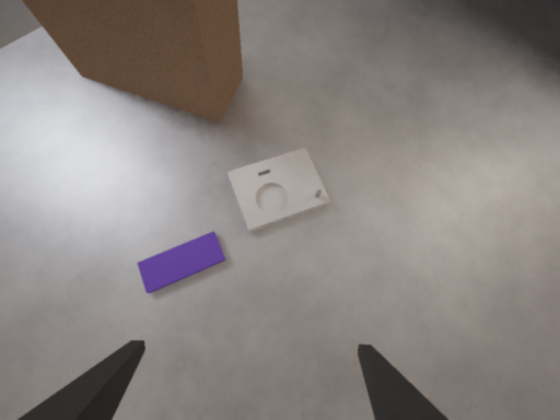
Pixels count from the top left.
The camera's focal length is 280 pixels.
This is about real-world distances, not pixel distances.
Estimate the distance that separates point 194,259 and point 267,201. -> ~0.090 metres
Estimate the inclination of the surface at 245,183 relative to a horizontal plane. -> ~0 degrees
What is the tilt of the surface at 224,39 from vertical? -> ~0 degrees
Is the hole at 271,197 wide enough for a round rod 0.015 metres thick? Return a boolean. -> true
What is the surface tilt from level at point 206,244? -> ~0 degrees
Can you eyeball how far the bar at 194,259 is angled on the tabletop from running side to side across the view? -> ~25 degrees
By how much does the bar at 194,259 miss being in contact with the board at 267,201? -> ~0.031 metres
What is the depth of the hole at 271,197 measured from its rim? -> ~0.005 metres
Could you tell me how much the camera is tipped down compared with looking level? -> ~71 degrees
